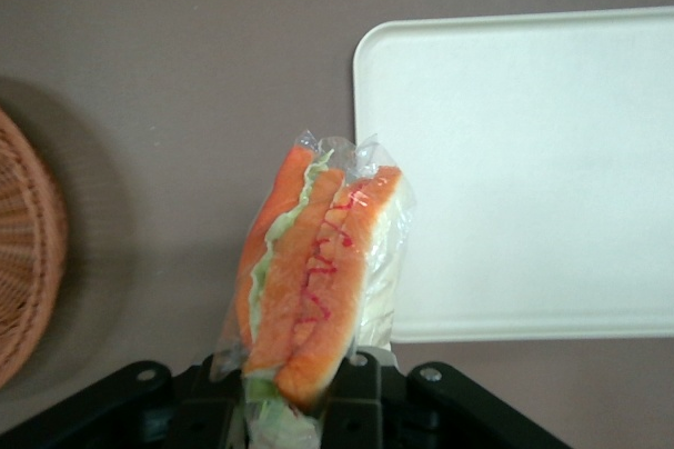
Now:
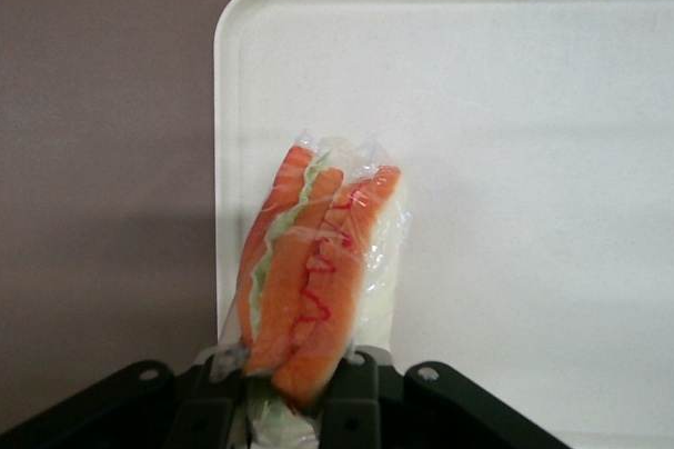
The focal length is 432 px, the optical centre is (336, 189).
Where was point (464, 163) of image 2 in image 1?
[521, 142]
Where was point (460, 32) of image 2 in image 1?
[514, 57]
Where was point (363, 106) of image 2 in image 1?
[453, 107]
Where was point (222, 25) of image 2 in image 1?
[361, 57]
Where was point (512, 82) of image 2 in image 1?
[550, 88]
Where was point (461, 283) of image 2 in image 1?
[522, 222]
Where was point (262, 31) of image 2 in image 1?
[384, 60]
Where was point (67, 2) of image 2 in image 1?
[247, 45]
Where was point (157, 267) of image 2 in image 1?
hidden
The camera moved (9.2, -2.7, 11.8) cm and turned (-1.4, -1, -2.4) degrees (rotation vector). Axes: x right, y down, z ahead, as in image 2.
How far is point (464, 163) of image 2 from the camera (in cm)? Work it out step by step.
Match in image 1: (521, 142)
Lens distortion: small
Corrected for the turn = (521, 142) rotated by (1.4, 1, 2.4) degrees = (533, 139)
Parallax in x = 533 - 464 = 69 px
Pixels from centre = 533 - 336 = 197 px
Depth = (focal length * move right - pixels from centre * move ahead) / parallax = (432 * 9.2 - 197 * 11.8) / 69 = (3974.4 - 2324.6) / 69 = 1649.8 / 69 = 23.9 cm
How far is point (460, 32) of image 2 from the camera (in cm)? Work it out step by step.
Match in image 1: (514, 57)
Lens distortion: small
Corrected for the turn = (514, 57) rotated by (1.4, 1, 2.4) degrees = (530, 52)
Parallax in x = 530 - 460 = 70 px
Pixels from centre = 530 - 336 = 194 px
Depth = (focal length * move right - pixels from centre * move ahead) / parallax = (432 * 9.2 - 194 * 11.8) / 70 = (3974.4 - 2289.2) / 70 = 1685.2 / 70 = 24.1 cm
